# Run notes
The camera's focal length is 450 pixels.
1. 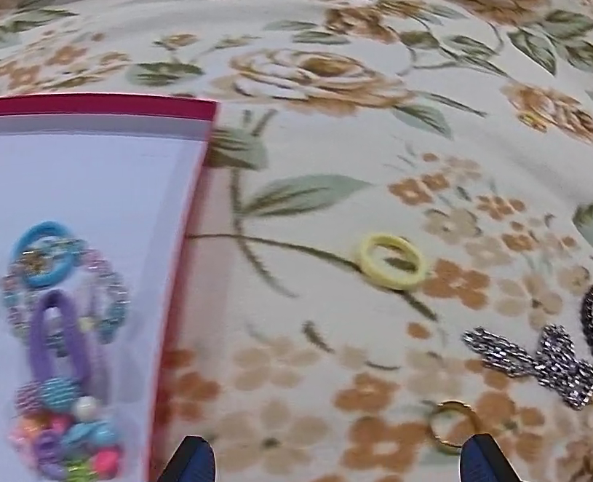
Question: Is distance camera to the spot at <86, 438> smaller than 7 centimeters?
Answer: No

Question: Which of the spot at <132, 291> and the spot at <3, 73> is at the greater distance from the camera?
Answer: spot at <3, 73>

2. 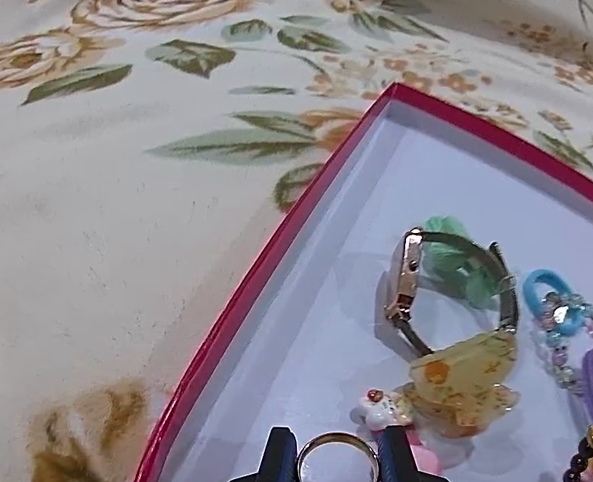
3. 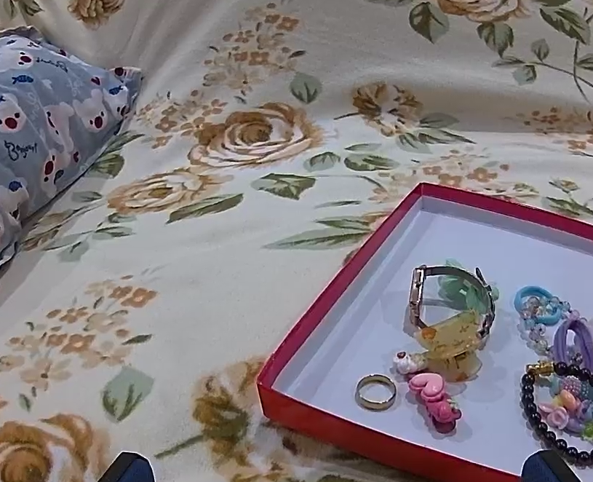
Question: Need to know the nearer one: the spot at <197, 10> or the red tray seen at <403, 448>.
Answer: red tray seen at <403, 448>

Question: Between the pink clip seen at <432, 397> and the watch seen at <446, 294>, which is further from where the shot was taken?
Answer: watch

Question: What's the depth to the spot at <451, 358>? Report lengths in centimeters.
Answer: 24.2

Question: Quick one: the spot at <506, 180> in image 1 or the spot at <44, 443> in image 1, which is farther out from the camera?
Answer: spot at <506, 180> in image 1

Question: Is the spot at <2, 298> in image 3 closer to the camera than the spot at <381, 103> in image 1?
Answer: No

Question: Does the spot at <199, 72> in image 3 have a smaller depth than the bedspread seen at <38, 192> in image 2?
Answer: No

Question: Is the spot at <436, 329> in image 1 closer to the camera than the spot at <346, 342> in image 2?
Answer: No

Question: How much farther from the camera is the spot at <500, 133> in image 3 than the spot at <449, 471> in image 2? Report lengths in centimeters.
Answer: 46.7

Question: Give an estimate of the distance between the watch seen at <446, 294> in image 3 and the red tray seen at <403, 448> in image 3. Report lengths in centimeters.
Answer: 15.9

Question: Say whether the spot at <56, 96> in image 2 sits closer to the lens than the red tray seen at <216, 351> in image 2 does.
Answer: No

